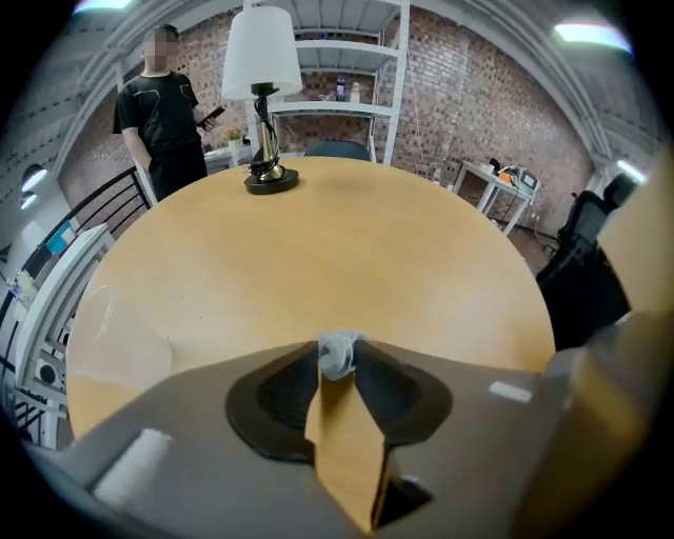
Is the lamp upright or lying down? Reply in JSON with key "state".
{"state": "upright"}
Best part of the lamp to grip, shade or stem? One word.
Stem
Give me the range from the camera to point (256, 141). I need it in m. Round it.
0.88
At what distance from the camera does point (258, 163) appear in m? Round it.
0.29
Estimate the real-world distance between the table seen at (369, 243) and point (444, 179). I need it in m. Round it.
2.33
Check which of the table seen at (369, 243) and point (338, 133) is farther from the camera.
point (338, 133)
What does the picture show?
A gripper holds a small grey crumpled item over a round wooden table with a lamp on it, in a brick-walled room where a person in black stands nearby.
